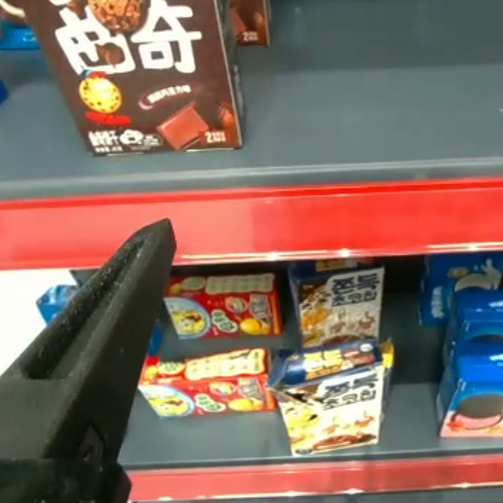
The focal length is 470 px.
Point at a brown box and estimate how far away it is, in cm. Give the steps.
Location: (140, 52)
Endpoints: (57, 77), (237, 77)
Apparent size = 237 − 57 = 180 px
True size ≈ 8.7 cm
Distance from the camera = focal length × true size / apparent size = 470 × 8.7 / 180 = 22.7 cm
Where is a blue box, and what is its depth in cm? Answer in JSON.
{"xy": [498, 376], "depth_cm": 46.0}
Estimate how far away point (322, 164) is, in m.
0.25
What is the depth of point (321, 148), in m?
0.26
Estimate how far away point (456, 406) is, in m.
0.49
